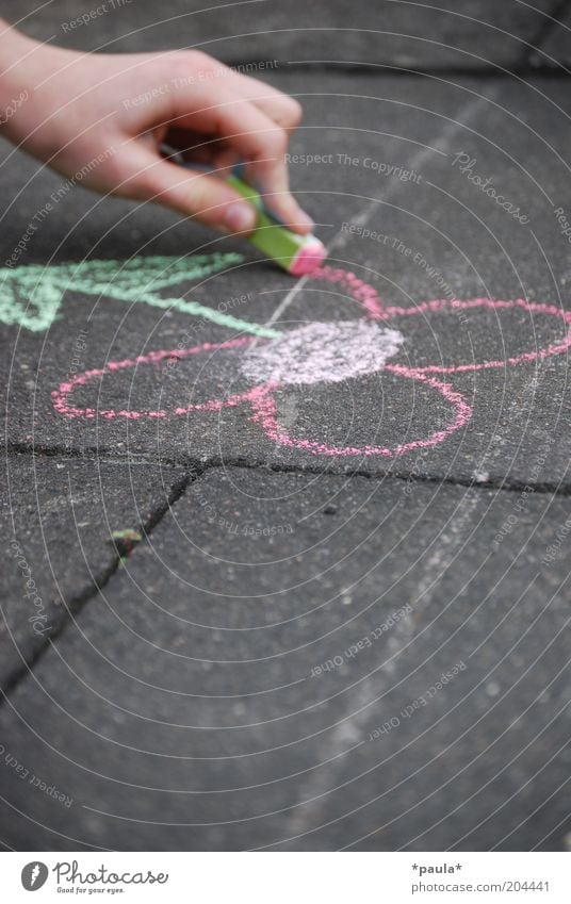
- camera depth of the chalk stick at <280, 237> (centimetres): 74.4
